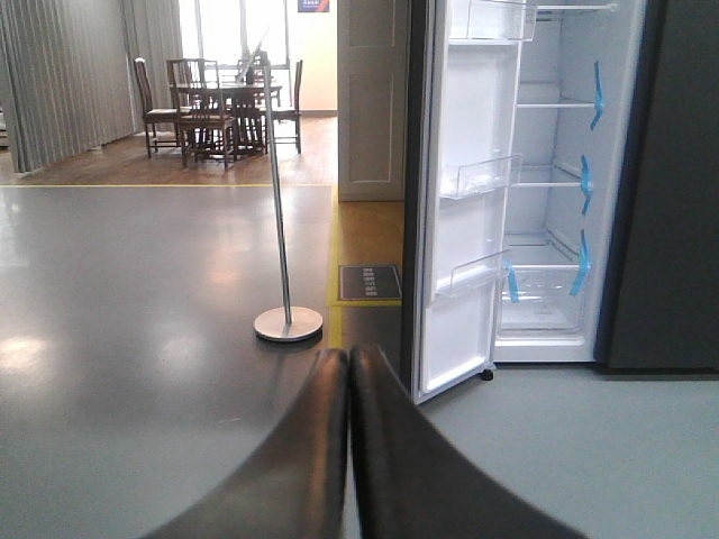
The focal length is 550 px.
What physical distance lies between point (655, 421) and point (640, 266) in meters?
0.453

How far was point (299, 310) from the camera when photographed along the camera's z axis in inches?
90.22

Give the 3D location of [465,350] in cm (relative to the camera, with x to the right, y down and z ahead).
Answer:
(36.9, 32.7, 171.3)

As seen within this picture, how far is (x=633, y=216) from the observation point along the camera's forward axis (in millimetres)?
1661

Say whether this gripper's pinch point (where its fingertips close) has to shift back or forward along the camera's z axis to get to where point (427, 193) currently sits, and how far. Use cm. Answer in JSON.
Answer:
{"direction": "forward", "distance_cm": 133.2}

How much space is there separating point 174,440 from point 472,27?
1.365 metres

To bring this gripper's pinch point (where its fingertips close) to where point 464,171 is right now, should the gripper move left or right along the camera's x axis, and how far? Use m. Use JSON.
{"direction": "right", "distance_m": 0.321}

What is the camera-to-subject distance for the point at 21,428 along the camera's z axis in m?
1.636

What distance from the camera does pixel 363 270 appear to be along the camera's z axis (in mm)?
2829

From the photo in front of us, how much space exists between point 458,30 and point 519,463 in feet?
3.642

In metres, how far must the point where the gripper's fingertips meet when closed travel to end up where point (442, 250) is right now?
1.426

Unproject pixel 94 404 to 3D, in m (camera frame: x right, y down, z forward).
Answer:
(-0.780, 0.498, 1.742)

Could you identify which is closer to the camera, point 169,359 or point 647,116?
point 647,116

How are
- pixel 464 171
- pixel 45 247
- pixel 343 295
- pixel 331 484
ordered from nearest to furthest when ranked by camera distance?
pixel 331 484 → pixel 464 171 → pixel 343 295 → pixel 45 247

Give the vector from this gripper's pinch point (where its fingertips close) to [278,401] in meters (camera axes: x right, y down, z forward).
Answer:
(-0.211, 0.457, 1.608)

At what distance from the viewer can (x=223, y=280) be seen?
272.4 centimetres

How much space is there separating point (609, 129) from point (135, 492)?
1618 mm

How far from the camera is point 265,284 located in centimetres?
264.8

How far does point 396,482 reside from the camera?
2.71 inches

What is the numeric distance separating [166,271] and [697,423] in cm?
233.3

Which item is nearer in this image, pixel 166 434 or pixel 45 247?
pixel 166 434

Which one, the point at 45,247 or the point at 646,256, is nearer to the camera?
the point at 646,256

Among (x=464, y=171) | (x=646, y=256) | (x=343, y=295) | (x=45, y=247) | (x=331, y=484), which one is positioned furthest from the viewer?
(x=45, y=247)

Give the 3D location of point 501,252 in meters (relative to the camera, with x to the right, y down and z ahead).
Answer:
(0.466, 0.022, 1.665)

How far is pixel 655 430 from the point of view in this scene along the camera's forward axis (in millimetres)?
1570

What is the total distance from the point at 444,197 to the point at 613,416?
827mm

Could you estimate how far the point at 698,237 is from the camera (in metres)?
1.691
